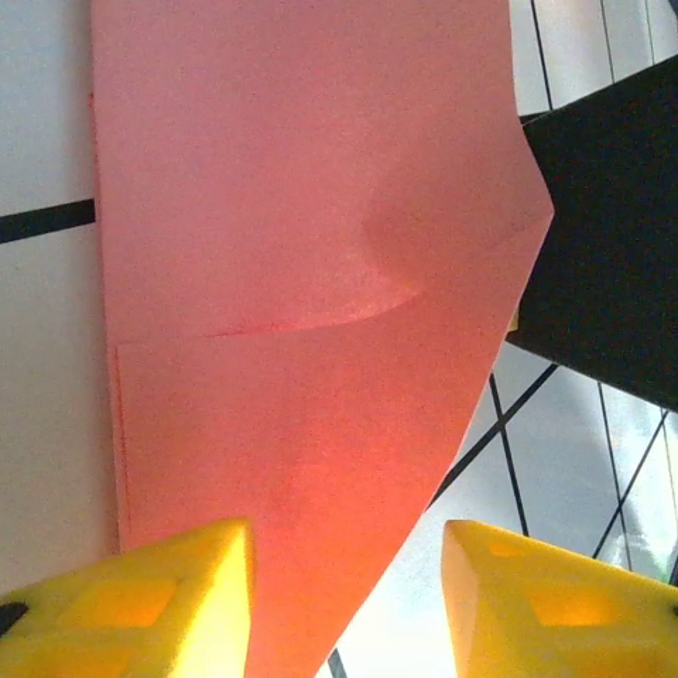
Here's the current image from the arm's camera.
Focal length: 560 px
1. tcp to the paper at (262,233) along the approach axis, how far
roughly 4.9 cm
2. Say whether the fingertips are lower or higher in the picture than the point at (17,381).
lower
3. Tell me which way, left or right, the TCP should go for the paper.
left
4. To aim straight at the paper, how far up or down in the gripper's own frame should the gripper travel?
4.0 cm up
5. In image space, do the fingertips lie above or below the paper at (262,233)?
below
